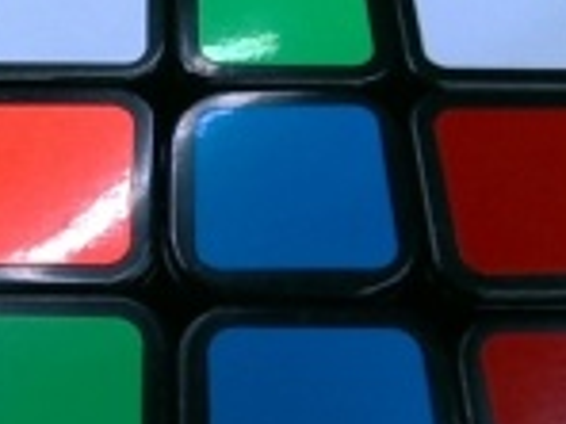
[request] Is the point at (453,1) at less than 6 inches from the camera? Answer yes or no.
[reply] yes
[request] From the camera, how far is the point at (541,296)?
[reply] 2.7 inches
[request] How far away does the point at (384,208) sit from the point where this was shot?
[reply] 2.8 inches
[request] From where this photo was taken, how far away is the point at (334,200)?
[reply] 2.8 inches
[request] How far away does the point at (151,147) sit from the point where this was shot?
[reply] 2.8 inches
[request] Less than 1 inch from the camera: is that where the point at (361,147) is? Answer yes or no.
[reply] no
[request] Find the real distance, not the image one, between the point at (361,147) and the point at (13,78).
[reply] 1.2 inches
